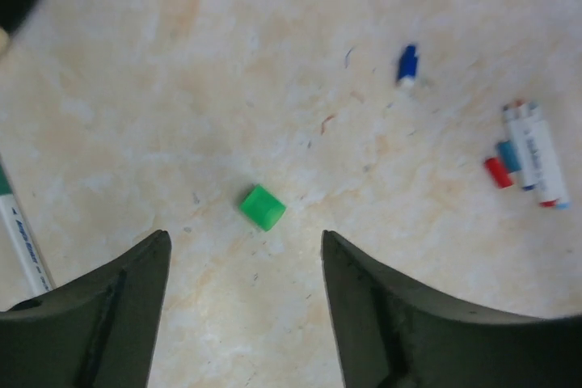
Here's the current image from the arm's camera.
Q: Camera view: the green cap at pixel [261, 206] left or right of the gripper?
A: Right
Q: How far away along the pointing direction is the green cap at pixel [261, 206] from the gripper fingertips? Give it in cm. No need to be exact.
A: About 9 cm
